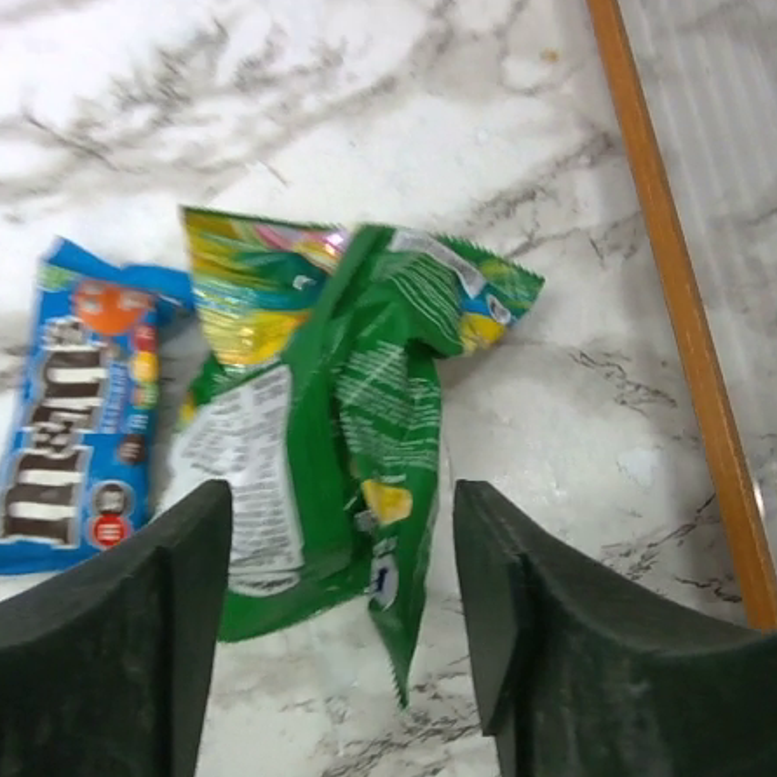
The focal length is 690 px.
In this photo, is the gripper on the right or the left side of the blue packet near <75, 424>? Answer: Right.
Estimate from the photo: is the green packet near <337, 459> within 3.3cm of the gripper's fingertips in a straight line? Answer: No.
